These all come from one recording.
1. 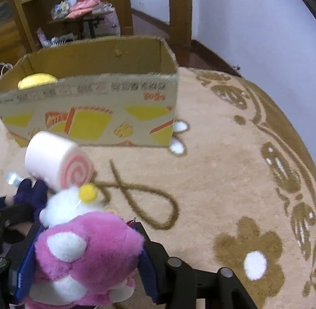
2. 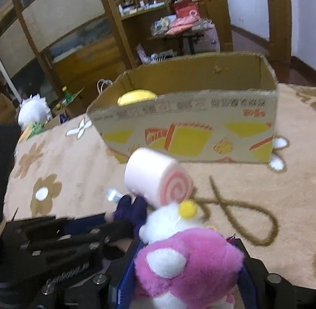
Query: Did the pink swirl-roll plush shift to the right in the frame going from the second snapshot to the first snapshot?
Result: no
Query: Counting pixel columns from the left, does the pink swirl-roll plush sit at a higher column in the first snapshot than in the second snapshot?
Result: no
